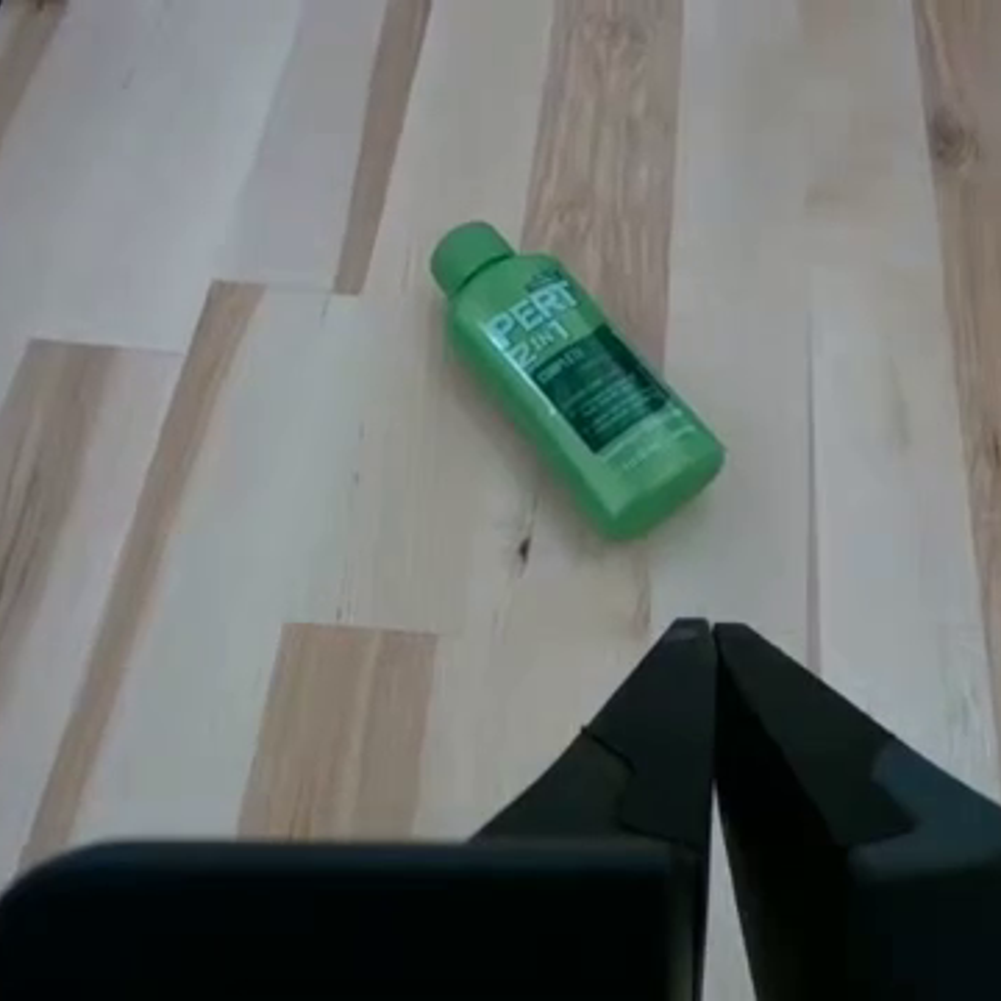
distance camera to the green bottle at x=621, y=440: 22.4 cm
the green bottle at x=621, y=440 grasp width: 3.5 cm
